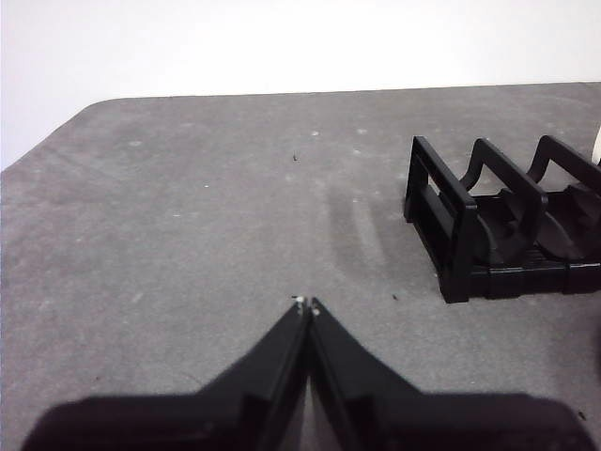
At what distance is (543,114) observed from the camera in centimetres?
62.2

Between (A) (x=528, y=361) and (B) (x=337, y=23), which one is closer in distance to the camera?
(A) (x=528, y=361)

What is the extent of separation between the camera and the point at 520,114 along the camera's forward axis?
2.046 ft

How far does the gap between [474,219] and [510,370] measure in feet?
0.301

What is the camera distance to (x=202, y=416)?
2.11 inches

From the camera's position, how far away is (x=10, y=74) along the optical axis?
0.704 meters

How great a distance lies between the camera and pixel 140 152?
0.531 metres

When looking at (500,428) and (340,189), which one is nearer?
(500,428)

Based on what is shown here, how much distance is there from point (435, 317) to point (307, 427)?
0.115m

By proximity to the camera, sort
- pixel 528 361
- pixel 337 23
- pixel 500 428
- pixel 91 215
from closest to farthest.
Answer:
pixel 500 428
pixel 528 361
pixel 91 215
pixel 337 23

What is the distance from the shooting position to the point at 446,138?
553 millimetres

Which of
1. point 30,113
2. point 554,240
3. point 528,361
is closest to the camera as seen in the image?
point 528,361

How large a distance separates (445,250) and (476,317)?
0.049m

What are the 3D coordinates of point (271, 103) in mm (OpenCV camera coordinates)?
(-58, -197, 689)

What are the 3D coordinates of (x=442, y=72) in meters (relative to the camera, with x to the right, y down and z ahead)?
(0.235, -0.267, 0.745)

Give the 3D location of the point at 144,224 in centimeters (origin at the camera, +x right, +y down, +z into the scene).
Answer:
(-15.0, -0.2, 39.2)

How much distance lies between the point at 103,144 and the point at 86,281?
0.293m

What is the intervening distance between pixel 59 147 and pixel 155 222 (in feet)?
0.842

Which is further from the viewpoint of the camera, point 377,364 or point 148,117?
point 148,117

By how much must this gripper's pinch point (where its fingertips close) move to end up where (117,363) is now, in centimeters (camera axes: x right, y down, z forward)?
(-11.5, 5.7, 12.8)

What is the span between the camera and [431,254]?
1.111ft

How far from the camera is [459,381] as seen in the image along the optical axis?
0.809ft

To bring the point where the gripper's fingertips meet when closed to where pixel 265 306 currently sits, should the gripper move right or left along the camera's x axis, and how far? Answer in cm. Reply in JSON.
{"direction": "left", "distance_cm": 3.0}

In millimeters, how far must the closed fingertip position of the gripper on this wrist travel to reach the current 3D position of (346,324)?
158

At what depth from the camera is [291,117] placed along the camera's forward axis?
2.079 ft

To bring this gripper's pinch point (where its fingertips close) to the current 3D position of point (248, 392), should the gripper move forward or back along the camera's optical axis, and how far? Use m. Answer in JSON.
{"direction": "back", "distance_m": 0.054}

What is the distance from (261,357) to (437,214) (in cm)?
25.9
